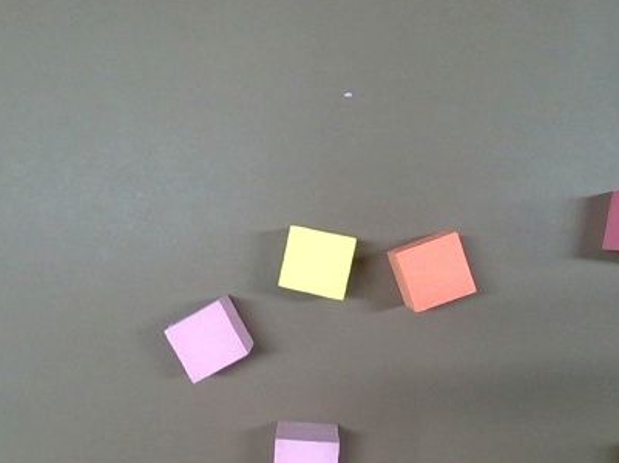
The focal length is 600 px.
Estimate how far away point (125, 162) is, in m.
0.615
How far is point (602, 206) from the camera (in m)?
0.605
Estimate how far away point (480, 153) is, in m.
0.602
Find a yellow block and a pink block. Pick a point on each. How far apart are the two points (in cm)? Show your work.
Yellow block: pixel (315, 267), depth ≈ 56.4 cm
Pink block: pixel (306, 449), depth ≈ 58.7 cm
Offset across the image ≈ 17.7 cm
Depth offset = 58.7 − 56.4 = 2.3 cm
Straight-line distance = √(offset across the image² + depth offset²) = √(17.7² + 2.3²) = 17.8 cm
